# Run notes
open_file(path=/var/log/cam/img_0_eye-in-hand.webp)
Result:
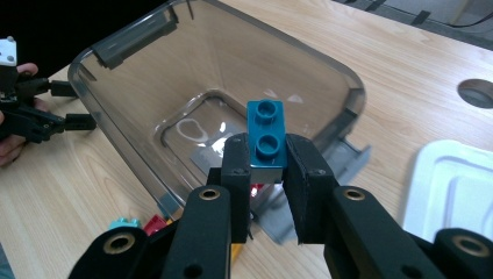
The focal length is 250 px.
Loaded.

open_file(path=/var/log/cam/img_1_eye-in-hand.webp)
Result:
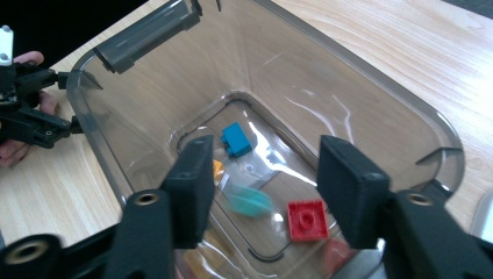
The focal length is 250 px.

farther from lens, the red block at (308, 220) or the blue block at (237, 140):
The blue block.
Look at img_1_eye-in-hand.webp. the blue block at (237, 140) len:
37 millimetres.
